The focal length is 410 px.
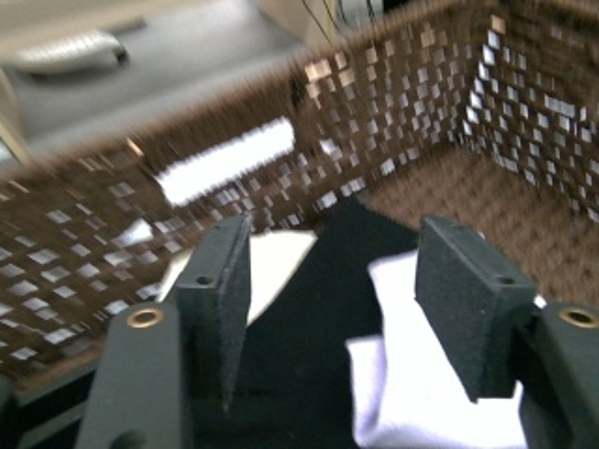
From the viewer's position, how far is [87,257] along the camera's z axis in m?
0.193

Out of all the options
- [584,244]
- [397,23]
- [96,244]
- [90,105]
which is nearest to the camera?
[96,244]

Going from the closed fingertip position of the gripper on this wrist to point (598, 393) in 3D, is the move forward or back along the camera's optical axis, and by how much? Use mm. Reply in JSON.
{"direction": "back", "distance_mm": 63}

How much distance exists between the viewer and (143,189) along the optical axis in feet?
0.623

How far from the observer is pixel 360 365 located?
16.5 cm

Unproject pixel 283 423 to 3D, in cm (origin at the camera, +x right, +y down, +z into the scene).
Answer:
(-0.7, 8.8, 17.8)

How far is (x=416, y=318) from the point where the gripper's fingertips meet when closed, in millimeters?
80

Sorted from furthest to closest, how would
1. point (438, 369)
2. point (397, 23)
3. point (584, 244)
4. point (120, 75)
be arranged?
1. point (120, 75)
2. point (584, 244)
3. point (397, 23)
4. point (438, 369)

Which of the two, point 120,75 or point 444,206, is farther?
point 120,75

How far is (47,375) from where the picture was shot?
0.215 m

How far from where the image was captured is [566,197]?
26.5 centimetres

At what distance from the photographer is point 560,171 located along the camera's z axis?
260 millimetres

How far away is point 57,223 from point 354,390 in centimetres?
14.5

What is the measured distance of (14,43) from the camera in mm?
1075

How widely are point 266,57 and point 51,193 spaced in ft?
5.289

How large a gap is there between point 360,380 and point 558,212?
0.191m

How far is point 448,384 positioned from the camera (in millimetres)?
166

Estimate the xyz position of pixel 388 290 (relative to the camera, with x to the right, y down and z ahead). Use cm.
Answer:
(4.0, 3.0, 18.4)

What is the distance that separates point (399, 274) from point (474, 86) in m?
0.168

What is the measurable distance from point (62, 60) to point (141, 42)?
0.366 m

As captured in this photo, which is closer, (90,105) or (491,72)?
(491,72)

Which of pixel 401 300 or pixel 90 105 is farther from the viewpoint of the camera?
pixel 90 105

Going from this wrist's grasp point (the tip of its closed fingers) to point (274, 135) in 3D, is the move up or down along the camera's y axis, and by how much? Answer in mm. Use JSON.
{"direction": "up", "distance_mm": 54}

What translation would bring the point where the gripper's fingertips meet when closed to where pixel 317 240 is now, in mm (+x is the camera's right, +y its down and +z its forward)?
(2, 1, 112)

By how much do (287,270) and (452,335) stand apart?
14.6cm

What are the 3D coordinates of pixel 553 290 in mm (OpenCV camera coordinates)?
(143, 38, 231)

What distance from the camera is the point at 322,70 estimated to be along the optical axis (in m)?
0.209
